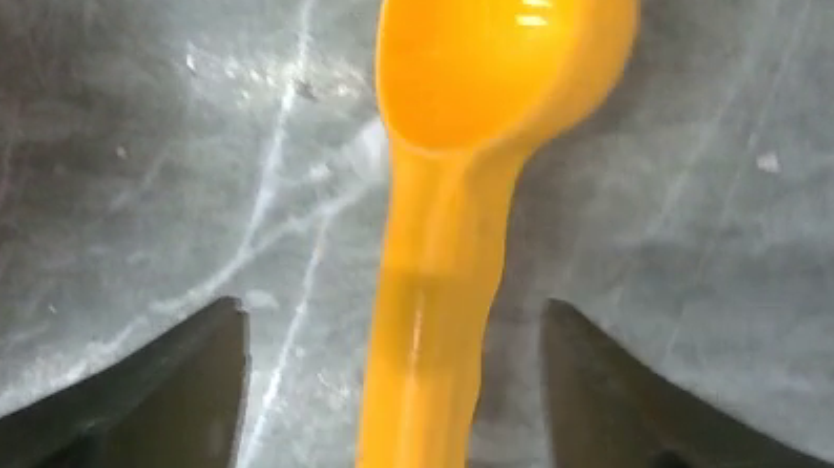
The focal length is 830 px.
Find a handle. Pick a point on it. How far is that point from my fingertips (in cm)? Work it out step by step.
Where the fingertips would meet: at (391, 321), depth ~ 14.9 cm
Handle: at (454, 196), depth ~ 18.3 cm
Ahead = object depth - fingertip depth = 18.3 - 14.9 = 3.4 cm
Right of the fingertips ~ 1.3 cm
Down from the fingertips ~ -2.3 cm
Distance = sqrt(ahead**2 + right**2 + down**2) = sqrt(3.4**2 + 1.3**2 + (-2.3)**2) = 4.3 cm
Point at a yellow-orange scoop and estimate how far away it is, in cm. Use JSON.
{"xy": [511, 7], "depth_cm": 17.3}
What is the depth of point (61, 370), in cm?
24.7
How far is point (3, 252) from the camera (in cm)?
24.6
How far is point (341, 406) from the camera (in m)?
0.235
